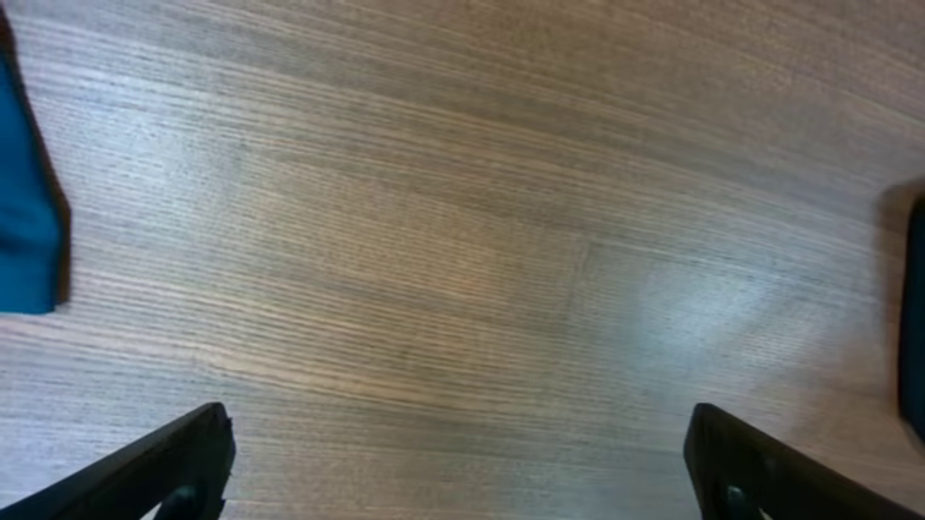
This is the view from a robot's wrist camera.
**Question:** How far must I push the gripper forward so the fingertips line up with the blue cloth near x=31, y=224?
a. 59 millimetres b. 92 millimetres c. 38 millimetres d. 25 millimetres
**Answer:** b

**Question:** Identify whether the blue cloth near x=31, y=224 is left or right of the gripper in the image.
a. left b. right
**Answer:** a

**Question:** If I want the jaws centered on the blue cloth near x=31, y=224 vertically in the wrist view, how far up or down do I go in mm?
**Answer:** Up by 8 millimetres.

